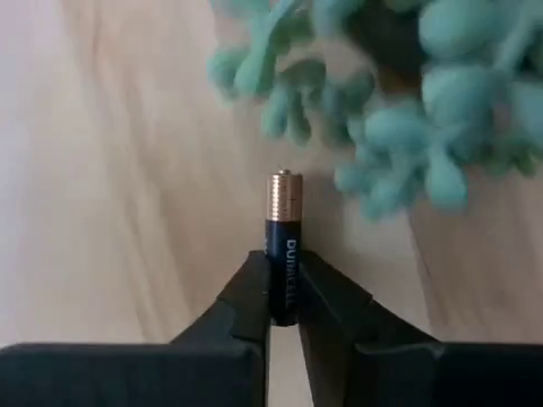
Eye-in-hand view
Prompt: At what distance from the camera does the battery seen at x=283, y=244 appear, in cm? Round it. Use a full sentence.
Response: In this image, the depth of the battery seen at x=283, y=244 is roughly 10 centimeters.

